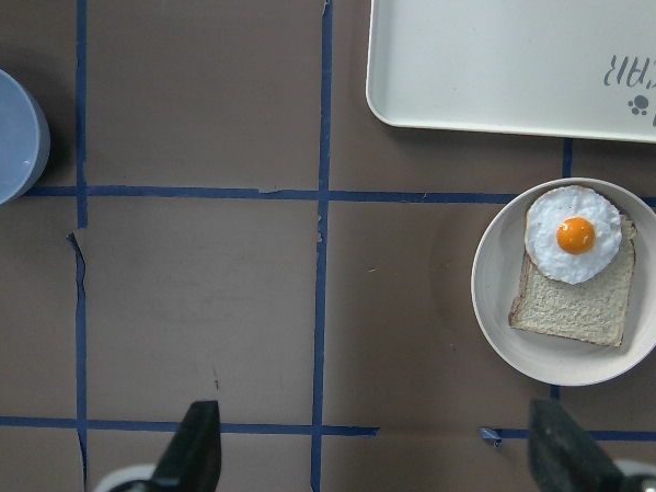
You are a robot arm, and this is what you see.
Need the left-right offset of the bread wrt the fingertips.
About 9.3 inches to the right, I think.
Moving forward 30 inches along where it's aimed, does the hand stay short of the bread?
no
